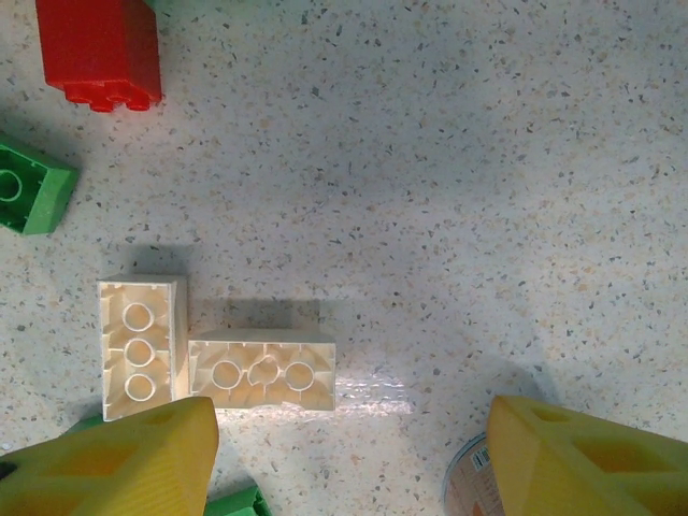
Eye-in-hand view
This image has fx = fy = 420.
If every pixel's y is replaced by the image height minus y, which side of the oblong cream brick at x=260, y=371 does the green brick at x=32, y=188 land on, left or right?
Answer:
left
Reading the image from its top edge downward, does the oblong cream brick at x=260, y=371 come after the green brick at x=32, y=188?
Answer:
yes
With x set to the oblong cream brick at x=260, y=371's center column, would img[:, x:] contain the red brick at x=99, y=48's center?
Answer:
no
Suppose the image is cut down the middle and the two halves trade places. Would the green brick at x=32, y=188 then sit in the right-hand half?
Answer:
yes
